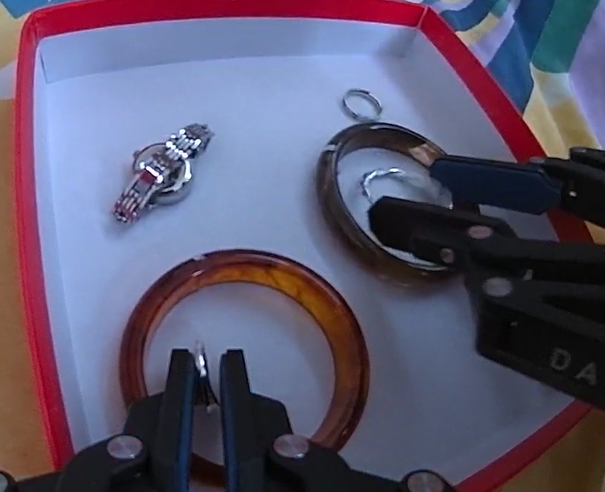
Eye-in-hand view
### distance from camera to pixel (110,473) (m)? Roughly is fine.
I'd say 0.06 m.

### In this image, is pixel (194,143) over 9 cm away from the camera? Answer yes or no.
Yes.

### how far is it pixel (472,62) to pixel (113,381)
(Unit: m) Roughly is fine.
Roughly 0.21 m.

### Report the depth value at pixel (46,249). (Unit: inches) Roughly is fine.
Somewhere near 4 in.

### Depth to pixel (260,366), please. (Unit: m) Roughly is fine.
0.13 m or so.

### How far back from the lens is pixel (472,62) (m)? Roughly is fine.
The camera is 0.20 m from pixel (472,62).

